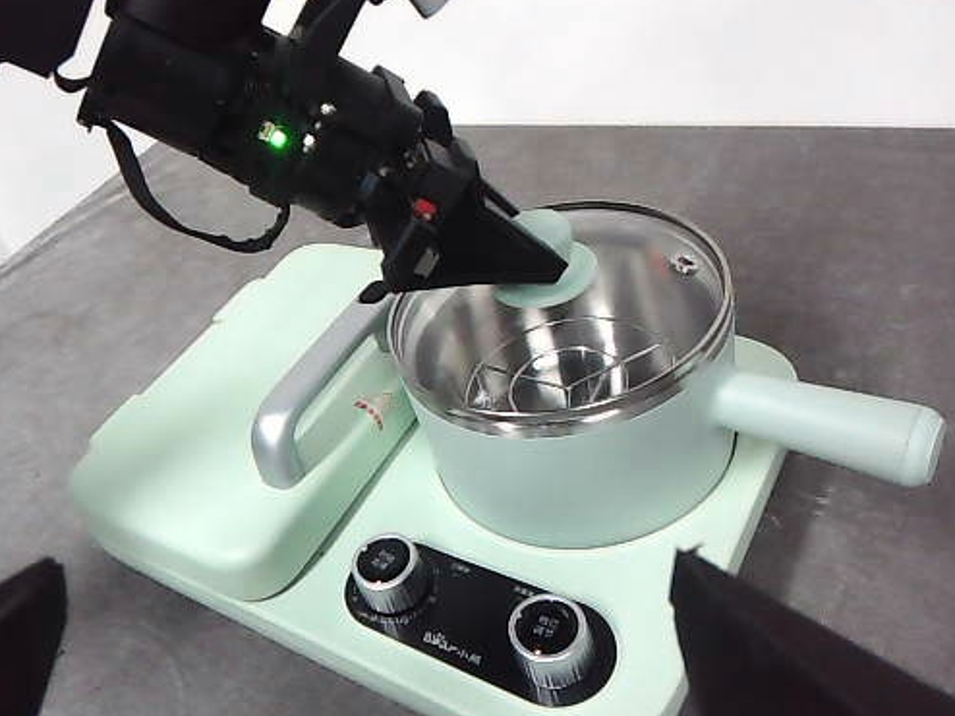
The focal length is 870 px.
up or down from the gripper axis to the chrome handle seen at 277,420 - Down
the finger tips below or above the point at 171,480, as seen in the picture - Below
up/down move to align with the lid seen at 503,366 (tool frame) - Down by 3.1in
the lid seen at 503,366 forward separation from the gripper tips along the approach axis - 11.7in
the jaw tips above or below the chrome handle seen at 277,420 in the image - Below
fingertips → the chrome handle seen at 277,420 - 12.5in
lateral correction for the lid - Right
